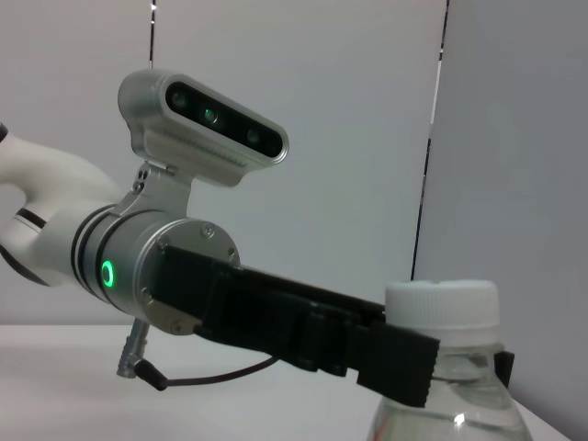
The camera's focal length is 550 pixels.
[request] Point column 285, row 231 or point column 544, row 152, which one's closer?
[reply] Point column 544, row 152.
[request] How much distance separates the camera from point column 48, row 395?
[reply] 0.517 metres.
[request] Check whether the distance from the camera to point column 350, row 192 is below 0.4 metres.
[reply] No.
[request] Estimate the camera's range to point column 288, row 213.
[reply] 0.775 metres.
[request] Can you measure point column 350, row 192 to point column 288, row 213?
[reply] 0.099 metres.
[request] From the camera, how far is point column 484, row 141?
[reply] 0.731 metres.
[request] distance camera point column 96, row 23
[reply] 0.660 metres.
